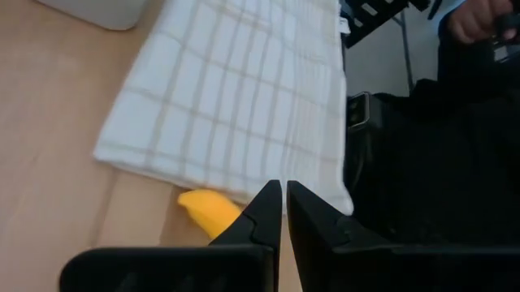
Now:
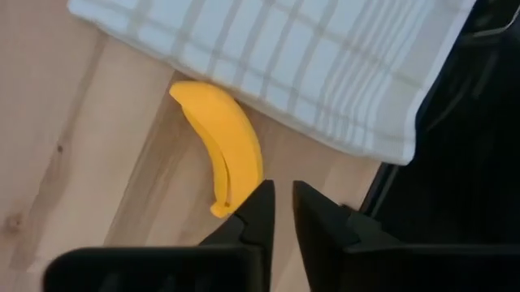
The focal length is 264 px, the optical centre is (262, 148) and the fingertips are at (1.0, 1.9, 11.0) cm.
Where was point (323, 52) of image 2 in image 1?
[273, 152]
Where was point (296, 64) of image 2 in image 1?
[260, 163]
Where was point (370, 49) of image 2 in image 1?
[301, 145]
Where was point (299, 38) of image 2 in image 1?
[256, 147]
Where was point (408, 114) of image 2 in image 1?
[337, 181]
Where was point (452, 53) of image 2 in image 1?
[347, 138]
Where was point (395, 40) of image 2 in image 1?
[313, 137]
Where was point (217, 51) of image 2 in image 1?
[207, 166]
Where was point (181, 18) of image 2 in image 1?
[179, 148]
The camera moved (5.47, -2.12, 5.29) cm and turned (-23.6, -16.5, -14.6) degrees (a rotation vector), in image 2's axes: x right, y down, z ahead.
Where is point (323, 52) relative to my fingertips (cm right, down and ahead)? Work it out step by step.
Match in image 1: (273, 152)
Lens distortion: small
With the camera's turn undone = (273, 152) rotated by (23.6, 16.5, 14.6) degrees = (371, 49)
Shift in x = 371 - 323 = 48 px
Pixels from centre = 371 - 262 = 109 px
Depth = (focal length * move right - pixels from centre * move ahead) / shift = (264 * 5.47 - 109 * 5.29) / 48 = (1444.08 - 576.61) / 48 = 867.47 / 48 = 18.1 cm
Right of the camera = (x - centre x) * depth / focal length = (323 - 262) * 18.1 / 264 = 4.2 cm
Down from the camera = (y - centre y) * depth / focal length = (52 - 148) * 18.1 / 264 = -6.6 cm
Offset = (right, down, depth) - fingertips = (4.2, -6.6, 18.1) - (1.0, 1.9, 11.0) = (3.2, -8.5, 7.1) cm
Between the fingers? no
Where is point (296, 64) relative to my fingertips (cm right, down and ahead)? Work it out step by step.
Match in image 1: (260, 163)
Lens distortion: small
With the camera's turn undone = (260, 163) rotated by (23.6, 16.5, 14.6) degrees = (352, 58)
Shift in x = 352 - 296 = 56 px
Pixels from centre = 352 - 262 = 90 px
Depth = (focal length * move right - pixels from centre * move ahead) / shift = (264 * 5.47 - 90 * 5.29) / 56 = (1444.08 - 476.1) / 56 = 967.98 / 56 = 17.3 cm
Right of the camera = (x - centre x) * depth / focal length = (296 - 262) * 17.3 / 264 = 2.2 cm
Down from the camera = (y - centre y) * depth / focal length = (64 - 148) * 17.3 / 264 = -5.5 cm
Offset = (right, down, depth) - fingertips = (2.2, -5.5, 17.3) - (1.0, 1.9, 11.0) = (1.2, -7.4, 6.3) cm
Between the fingers? no
